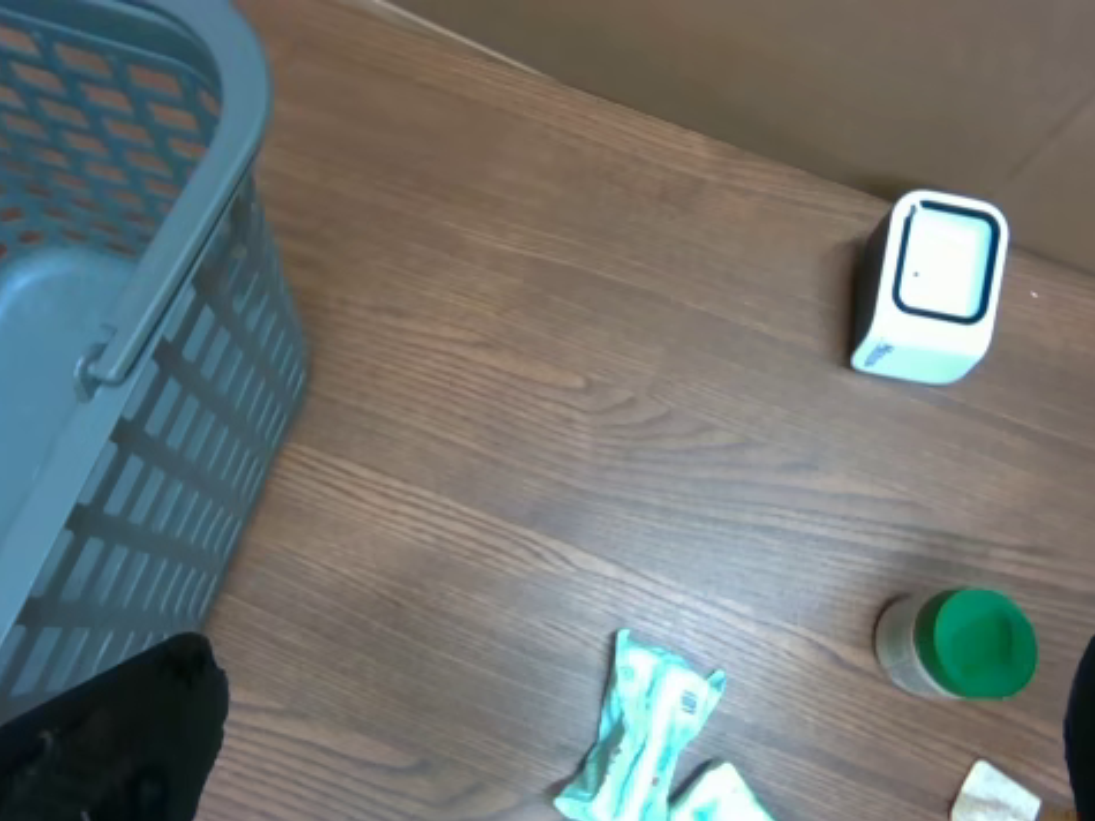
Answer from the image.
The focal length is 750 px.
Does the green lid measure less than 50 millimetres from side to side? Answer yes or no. No
